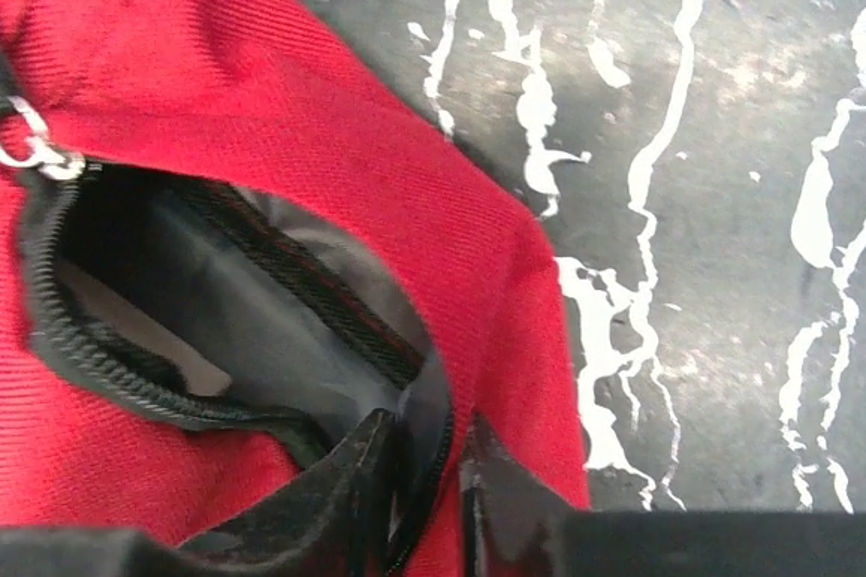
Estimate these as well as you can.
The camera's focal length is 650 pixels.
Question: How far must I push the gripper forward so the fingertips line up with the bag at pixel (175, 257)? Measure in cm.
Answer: Approximately 4.6 centimetres.

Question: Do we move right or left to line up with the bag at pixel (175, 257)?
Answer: Left.

